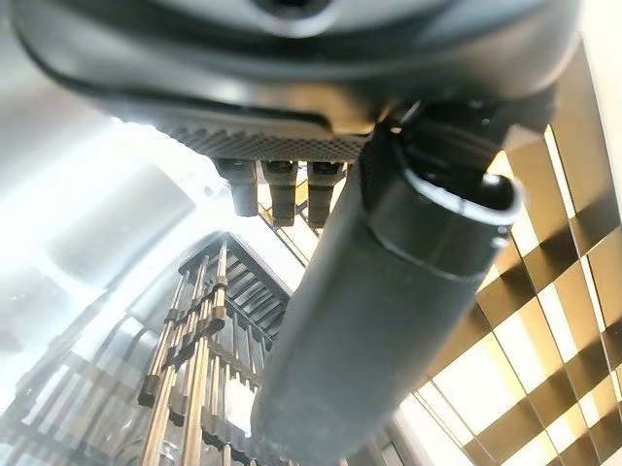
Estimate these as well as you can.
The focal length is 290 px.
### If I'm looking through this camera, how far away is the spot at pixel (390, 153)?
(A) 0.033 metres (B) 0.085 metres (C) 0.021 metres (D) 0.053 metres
(D) 0.053 metres

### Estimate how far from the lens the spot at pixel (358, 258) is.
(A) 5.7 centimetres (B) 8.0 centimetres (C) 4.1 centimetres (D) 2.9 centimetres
(A) 5.7 centimetres

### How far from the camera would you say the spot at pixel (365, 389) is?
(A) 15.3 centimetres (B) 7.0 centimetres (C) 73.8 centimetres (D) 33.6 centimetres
(B) 7.0 centimetres

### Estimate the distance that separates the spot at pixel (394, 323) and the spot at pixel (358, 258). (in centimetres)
1.6 centimetres.

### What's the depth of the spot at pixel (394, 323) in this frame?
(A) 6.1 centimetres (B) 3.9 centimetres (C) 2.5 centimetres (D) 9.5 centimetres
(A) 6.1 centimetres

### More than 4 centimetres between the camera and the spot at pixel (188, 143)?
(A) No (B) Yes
(B) Yes

